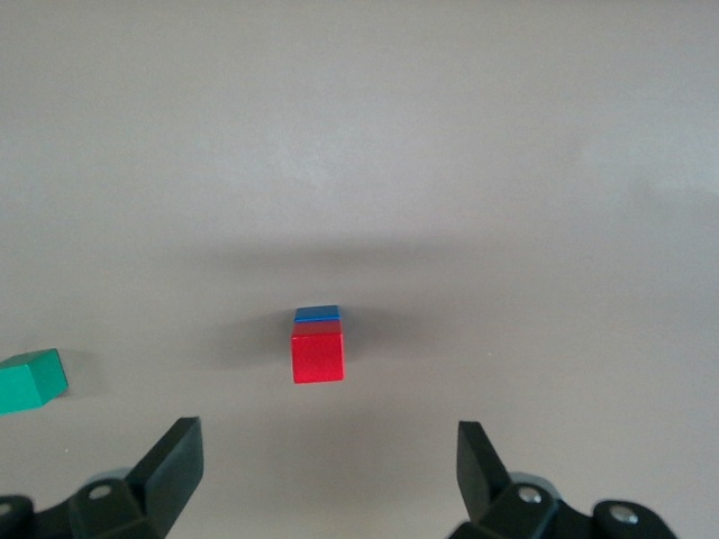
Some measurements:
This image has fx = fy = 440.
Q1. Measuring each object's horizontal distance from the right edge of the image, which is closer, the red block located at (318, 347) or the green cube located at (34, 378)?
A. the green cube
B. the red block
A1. B. the red block

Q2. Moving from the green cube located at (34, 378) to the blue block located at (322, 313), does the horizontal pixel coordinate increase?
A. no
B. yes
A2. B. yes

